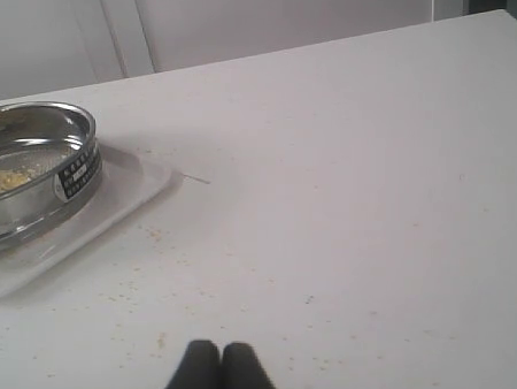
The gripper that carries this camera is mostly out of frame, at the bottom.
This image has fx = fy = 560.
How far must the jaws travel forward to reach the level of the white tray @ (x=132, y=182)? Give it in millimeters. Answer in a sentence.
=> Projected onto the approach axis, the distance from the fingertips to the white tray @ (x=132, y=182) comes to 388 mm.
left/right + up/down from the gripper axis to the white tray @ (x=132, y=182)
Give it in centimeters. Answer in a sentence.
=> To center the white tray @ (x=132, y=182) on the tool axis, the gripper moves 7.3 cm to the left and 5.9 cm down.
